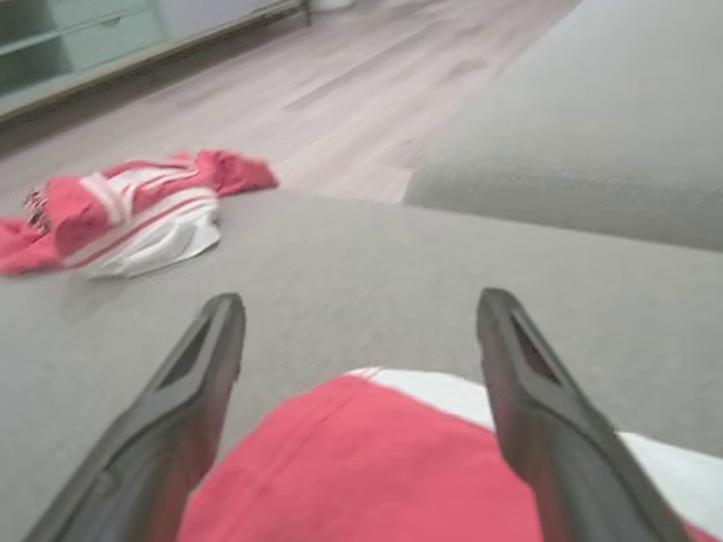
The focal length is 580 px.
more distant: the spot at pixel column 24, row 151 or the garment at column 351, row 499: The spot at pixel column 24, row 151.
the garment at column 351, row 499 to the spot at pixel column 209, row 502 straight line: 0.04 m.
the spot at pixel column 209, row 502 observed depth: 0.18 m.
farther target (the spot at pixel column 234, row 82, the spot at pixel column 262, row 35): The spot at pixel column 262, row 35.
